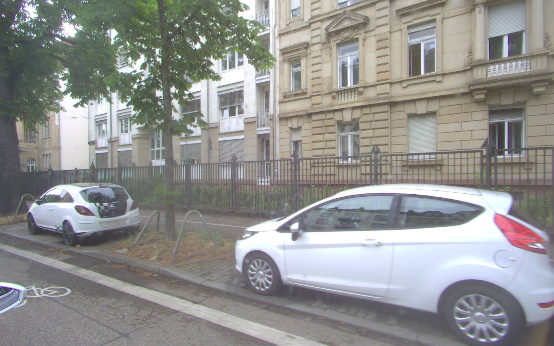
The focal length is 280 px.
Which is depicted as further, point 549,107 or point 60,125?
point 60,125

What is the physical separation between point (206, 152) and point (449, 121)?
46.9 ft

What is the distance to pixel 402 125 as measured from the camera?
12892 millimetres

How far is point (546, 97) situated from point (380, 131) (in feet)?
19.1

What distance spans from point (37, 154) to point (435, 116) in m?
41.4

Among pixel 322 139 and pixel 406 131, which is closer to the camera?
pixel 406 131

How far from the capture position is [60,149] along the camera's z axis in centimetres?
3185

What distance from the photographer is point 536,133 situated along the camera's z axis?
10.5 meters

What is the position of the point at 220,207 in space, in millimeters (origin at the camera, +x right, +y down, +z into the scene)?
(-2200, 1077, 10956)

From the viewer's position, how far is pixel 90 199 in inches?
278

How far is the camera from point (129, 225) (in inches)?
301

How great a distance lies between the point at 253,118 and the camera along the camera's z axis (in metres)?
17.2

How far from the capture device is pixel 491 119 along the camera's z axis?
452 inches

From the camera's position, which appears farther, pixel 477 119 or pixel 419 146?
pixel 419 146

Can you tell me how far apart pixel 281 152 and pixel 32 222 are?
443 inches

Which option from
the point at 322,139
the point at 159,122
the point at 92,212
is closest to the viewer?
the point at 159,122

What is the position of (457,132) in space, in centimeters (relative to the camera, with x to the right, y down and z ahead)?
(750, -184, 1182)

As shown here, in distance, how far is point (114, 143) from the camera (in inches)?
1001

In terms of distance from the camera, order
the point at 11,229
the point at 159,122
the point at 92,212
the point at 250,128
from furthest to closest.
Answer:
the point at 250,128 > the point at 11,229 > the point at 92,212 > the point at 159,122

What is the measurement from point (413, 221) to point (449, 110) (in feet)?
34.2

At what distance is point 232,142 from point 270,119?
320 centimetres

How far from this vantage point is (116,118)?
25158mm

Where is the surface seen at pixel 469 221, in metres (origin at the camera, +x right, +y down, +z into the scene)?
(2.19, 0.48, 3.23)
